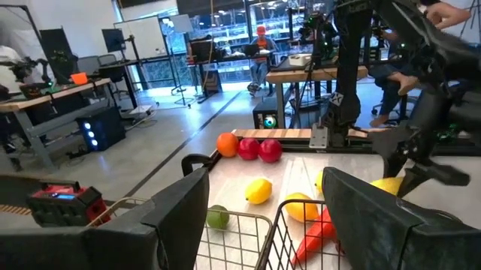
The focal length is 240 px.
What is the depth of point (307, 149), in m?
0.752
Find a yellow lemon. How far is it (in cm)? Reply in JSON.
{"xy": [259, 187], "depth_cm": 55.3}
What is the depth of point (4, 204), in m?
2.245
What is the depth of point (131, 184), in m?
2.264
